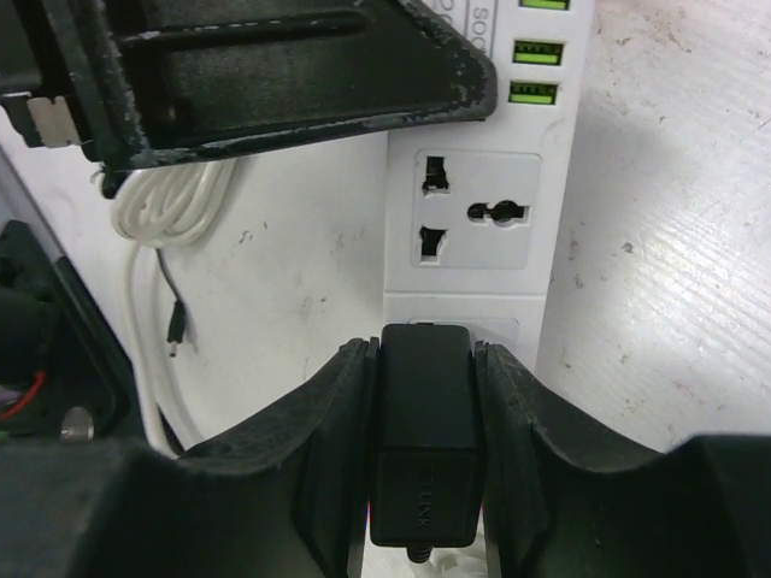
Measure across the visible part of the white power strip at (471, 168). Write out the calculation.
True size ≈ 4.7 cm
Edge pixels: (388, 155), (564, 184)
Apparent size = √((564 - 388)² + (184 - 155)²) = 178 px
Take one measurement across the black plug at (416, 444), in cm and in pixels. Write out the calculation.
True size ≈ 2.5 cm
Edge pixels: (374, 444), (483, 444)
Apparent size = 483 - 374 = 109 px
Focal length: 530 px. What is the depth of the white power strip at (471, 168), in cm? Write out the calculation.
Distance = focal length · true size / apparent size = 530 · 4.7 / 178 = 14.0 cm
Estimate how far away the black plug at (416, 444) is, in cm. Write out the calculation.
Distance = focal length · true size / apparent size = 530 · 2.5 / 109 = 12.2 cm
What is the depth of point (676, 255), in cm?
19.0
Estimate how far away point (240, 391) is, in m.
0.27
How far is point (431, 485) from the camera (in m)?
0.12
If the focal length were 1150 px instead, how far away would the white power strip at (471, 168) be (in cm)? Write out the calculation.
Distance = focal length · true size / apparent size = 1150 · 4.7 / 178 = 30.4 cm
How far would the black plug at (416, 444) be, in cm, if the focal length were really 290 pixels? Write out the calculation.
Distance = focal length · true size / apparent size = 290 · 2.5 / 109 = 6.7 cm
